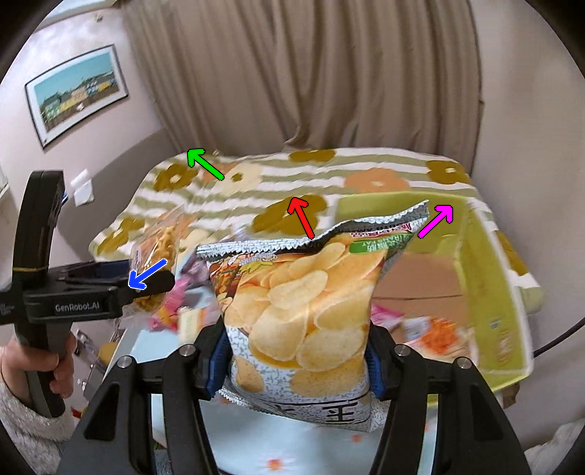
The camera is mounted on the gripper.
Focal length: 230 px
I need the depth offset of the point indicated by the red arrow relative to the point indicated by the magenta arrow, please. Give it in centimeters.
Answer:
about 60.6 cm
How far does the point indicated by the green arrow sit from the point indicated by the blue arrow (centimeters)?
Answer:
about 158.6 cm
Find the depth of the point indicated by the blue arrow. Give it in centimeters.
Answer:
about 12.4 cm
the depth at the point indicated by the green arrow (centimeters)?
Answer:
about 139.5 cm
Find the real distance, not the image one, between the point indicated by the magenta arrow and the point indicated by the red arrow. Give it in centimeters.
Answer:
about 67.3 cm
